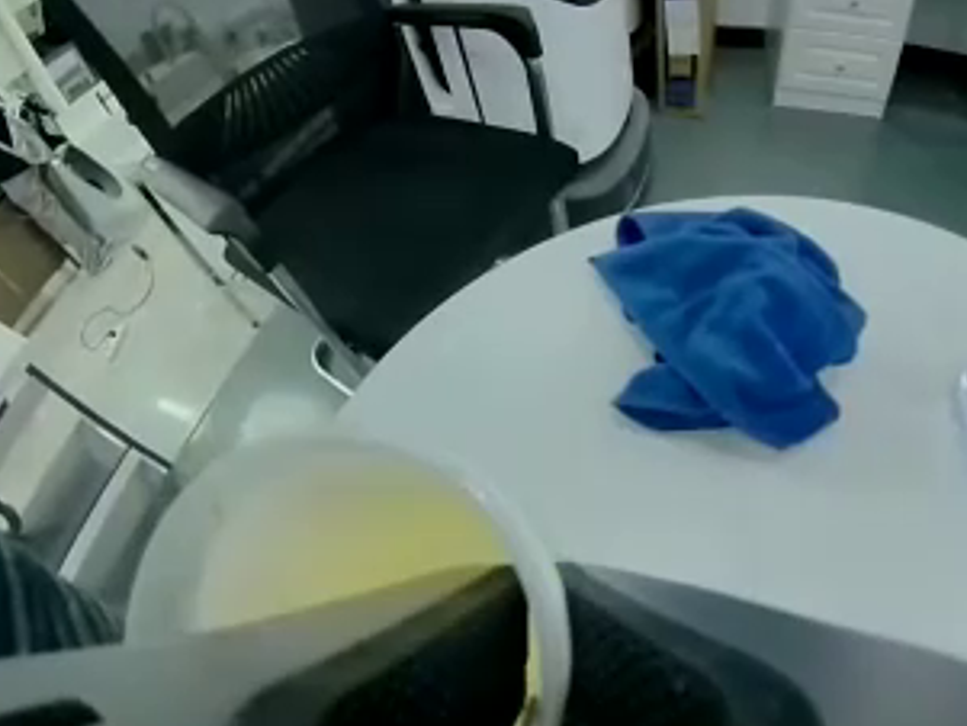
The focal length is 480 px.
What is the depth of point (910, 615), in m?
0.141
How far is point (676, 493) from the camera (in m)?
0.193
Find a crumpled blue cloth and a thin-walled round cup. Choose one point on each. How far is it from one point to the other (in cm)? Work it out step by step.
Crumpled blue cloth: pixel (734, 319), depth ≈ 19.6 cm
Thin-walled round cup: pixel (335, 566), depth ≈ 12.5 cm
Gap across the image ≈ 15.9 cm
Depth gap = 19.6 - 12.5 = 7.1 cm
Straight-line distance = √(gap across the image² + depth gap²) = √(15.9² + 7.1²) = 17.4 cm
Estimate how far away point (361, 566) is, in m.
0.124
